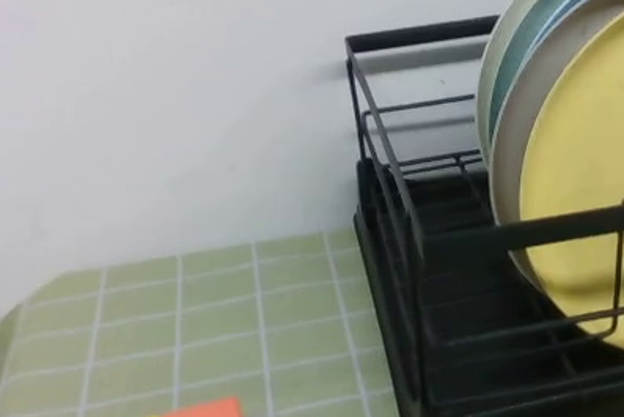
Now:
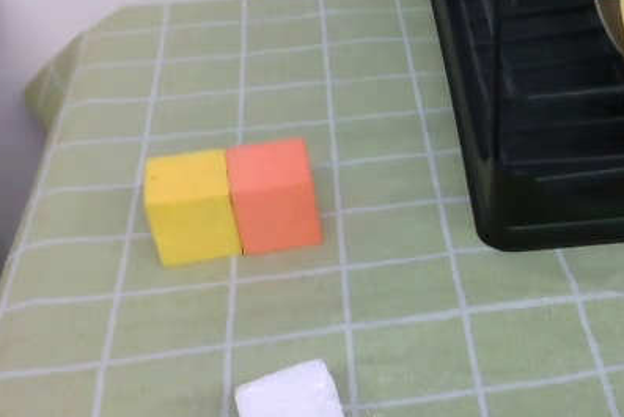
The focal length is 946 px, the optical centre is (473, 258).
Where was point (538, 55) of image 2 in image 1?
[461, 289]
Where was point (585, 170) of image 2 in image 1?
[510, 403]
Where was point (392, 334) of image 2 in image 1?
out of view
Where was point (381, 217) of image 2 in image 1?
out of view
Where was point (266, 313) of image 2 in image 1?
out of view
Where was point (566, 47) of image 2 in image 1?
[487, 279]
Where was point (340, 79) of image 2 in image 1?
[274, 327]
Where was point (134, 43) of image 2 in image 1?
[71, 309]
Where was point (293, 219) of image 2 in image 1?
out of view
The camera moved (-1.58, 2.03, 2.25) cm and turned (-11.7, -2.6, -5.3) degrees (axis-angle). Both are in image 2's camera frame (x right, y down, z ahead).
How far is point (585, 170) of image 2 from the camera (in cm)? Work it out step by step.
Match in image 1: (510, 403)
Lens distortion: small
With the camera's turn undone = (510, 403) rotated by (11.7, 2.6, 5.3) degrees = (548, 214)
Shift in y = 214 - 170 = 44 px
Pixels from centre = 214 - 258 = -44 px
Depth = (focal length * move down - pixels from centre * move ahead) / shift = (946 * 2.03 - (-44) * 2.25) / 44 = (1920.38 - (-99)) / 44 = 2019.38 / 44 = 45.9 cm
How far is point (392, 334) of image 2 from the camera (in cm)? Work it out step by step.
Match in image 1: out of view, so can't triangulate
Depth ~ 42.3 cm
